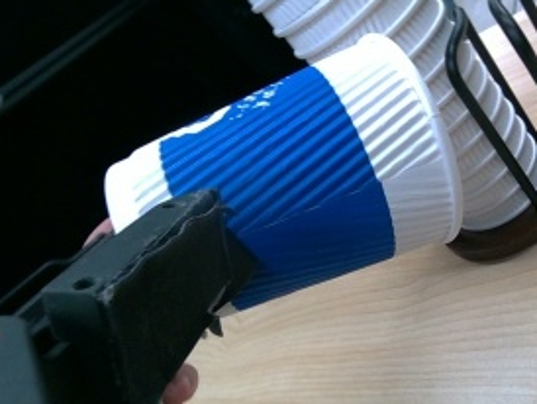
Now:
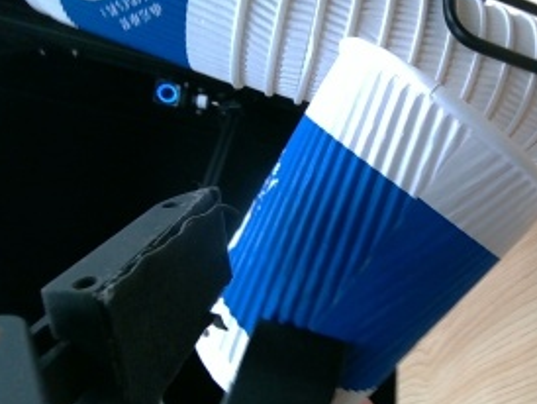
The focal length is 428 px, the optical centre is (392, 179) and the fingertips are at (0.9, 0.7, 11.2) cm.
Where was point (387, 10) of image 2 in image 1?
[406, 12]
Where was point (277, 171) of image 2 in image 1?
[269, 96]
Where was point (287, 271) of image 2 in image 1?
[245, 179]
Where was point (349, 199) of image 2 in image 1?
[330, 153]
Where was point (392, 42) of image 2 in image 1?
[396, 39]
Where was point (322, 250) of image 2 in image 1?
[286, 179]
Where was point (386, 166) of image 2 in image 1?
[371, 146]
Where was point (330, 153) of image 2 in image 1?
[332, 111]
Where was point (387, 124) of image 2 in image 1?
[389, 117]
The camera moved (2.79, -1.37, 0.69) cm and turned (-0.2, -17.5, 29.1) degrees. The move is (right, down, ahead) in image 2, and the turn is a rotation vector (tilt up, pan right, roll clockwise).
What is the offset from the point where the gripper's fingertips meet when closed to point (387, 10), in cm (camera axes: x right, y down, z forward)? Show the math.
In image 1: (406, 12)
Lens distortion: small
With the camera's turn undone = (406, 12) rotated by (0.2, 17.5, -29.1) degrees = (448, -13)
Disparity in x = 448 - 387 = 61 px
Pixels from centre = 448 - 392 = 56 px
Depth = (focal length × move right - pixels from centre × move ahead) / disparity = (428 × 2.79 - 56 × 0.69) / 61 = (1194.12 - 38.64) / 61 = 1155.48 / 61 = 18.9 cm
Right of the camera = (x - centre x) × depth / focal length = (387 - 392) × 18.9 / 428 = -0.2 cm
Down from the camera = (y - centre y) × depth / focal length = (10 - 179) × 18.9 / 428 = -7.5 cm
Offset = (right, down, depth) - fingertips = (-0.2, -7.5, 18.9) - (0.9, 0.7, 11.2) = (-1.1, -8.2, 7.7) cm
Between the fingers? no
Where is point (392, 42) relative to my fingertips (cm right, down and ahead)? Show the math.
In image 1: (396, 39)
Lens distortion: small
With the camera's turn undone = (396, 39) rotated by (0.2, 17.5, -29.1) degrees = (453, 17)
Disparity in x = 453 - 392 = 61 px
Pixels from centre = 453 - 392 = 61 px
Depth = (focal length × move right - pixels from centre × move ahead) / disparity = (428 × 2.79 - 61 × 0.69) / 61 = (1194.12 - 42.09) / 61 = 1152.03 / 61 = 18.9 cm
Right of the camera = (x - centre x) × depth / focal length = (392 - 392) × 18.9 / 428 = 0.0 cm
Down from the camera = (y - centre y) × depth / focal length = (42 - 179) × 18.9 / 428 = -6.0 cm
Offset = (right, down, depth) - fingertips = (0.0, -6.0, 18.9) - (0.9, 0.7, 11.2) = (-0.9, -6.7, 7.7) cm
Between the fingers? no
